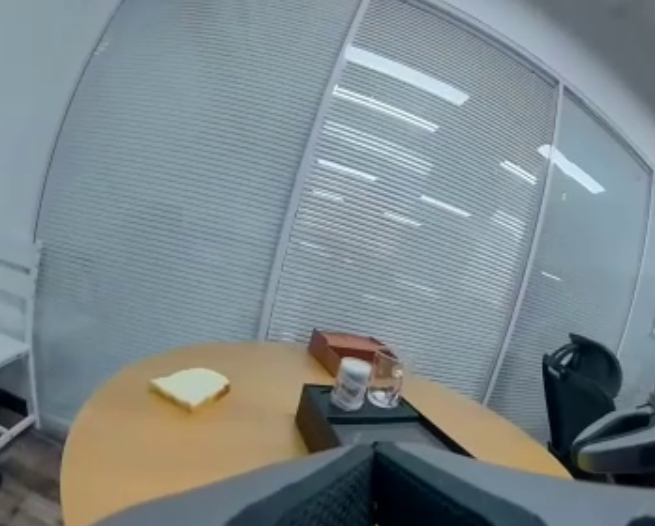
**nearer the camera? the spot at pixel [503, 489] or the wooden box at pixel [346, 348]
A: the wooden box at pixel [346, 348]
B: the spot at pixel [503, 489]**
B

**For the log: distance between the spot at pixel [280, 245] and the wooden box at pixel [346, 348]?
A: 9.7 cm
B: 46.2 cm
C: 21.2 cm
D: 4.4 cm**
B

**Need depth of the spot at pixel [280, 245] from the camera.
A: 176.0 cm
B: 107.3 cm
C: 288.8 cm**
B

